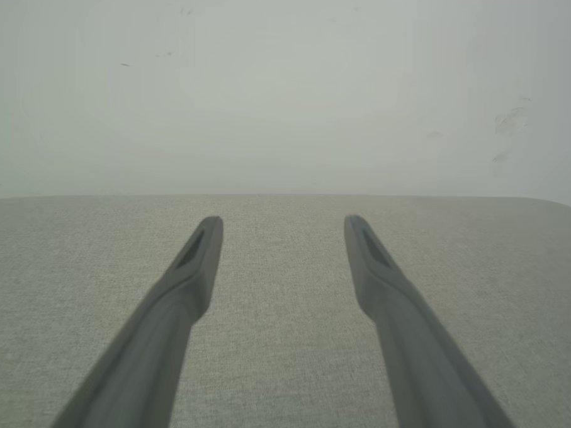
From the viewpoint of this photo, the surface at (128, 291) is 0.27 m away.
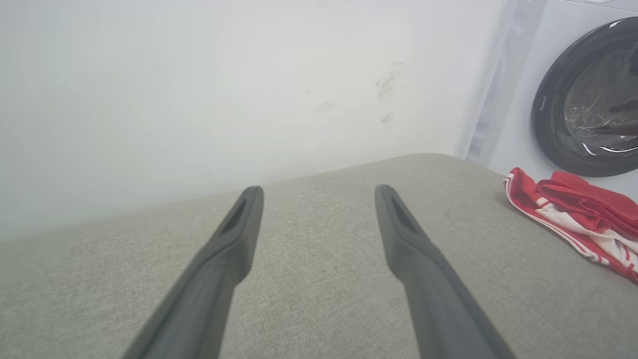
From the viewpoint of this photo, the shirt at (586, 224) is 0.33 m away.
